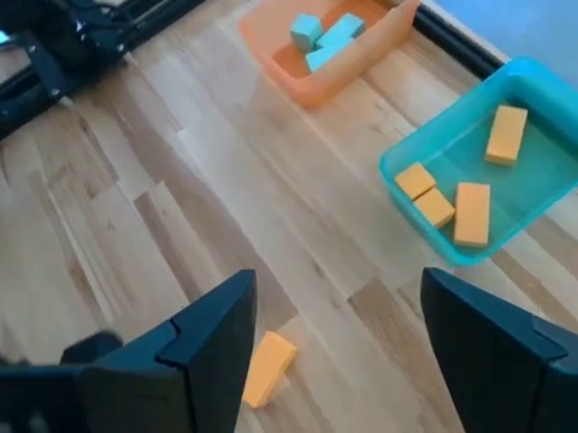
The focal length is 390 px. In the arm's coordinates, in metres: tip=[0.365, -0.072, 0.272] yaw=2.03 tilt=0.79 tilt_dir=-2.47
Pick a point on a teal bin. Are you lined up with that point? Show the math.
Teal bin: at (570, 102)
Where the gripper would land if it went straight down: (381, 355)
Gap right in the picture ≈ 0.192 m
Gap up in the picture ≈ 0.216 m
Picture right, in the arm's axes = (cos(yaw), sin(yaw)) = (cos(2.03), sin(2.03)) = (-0.443, 0.896)
Picture up, in the arm's axes = (-sin(yaw), cos(yaw)) = (-0.896, -0.443)
Move = gap right × picture right + gap up × picture up = 0.192 × (-0.443, 0.896) + 0.216 × (-0.896, -0.443) = (-0.279, 0.076) m
Target = tip + move = (0.365, -0.072) + (-0.279, 0.076) = (0.086, 0.004) m
Length of the move = √((-0.279)² + 0.076²) = 0.289 m
Lined up (within 0.02 m)? 0.289 ≥ 0.02, so no
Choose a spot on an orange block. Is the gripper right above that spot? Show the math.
Orange block: at (265, 367)
Where the gripper would land if it went straight down: (381, 355)
Gap right in the picture ≈ -0.101 m
Gap up in the picture ≈ -0.011 m
Picture right, in the arm's axes = (cos(yaw), sin(yaw)) = (cos(2.03), sin(2.03)) = (-0.443, 0.896)
Picture up, in the arm's axes = (-sin(yaw), cos(yaw)) = (-0.896, -0.443)
Move = gap right × picture right + gap up × picture up = -0.101 × (-0.443, 0.896) + (-0.011) × (-0.896, -0.443) = (0.055, -0.086) m
Target = tip + move = (0.365, -0.072) + (0.055, -0.086) = (0.420, -0.158) m
Length of the move = √(0.055² + (-0.086)²) = 0.102 m
Lined up (within 0.02 m)? 0.102 ≥ 0.02, so no
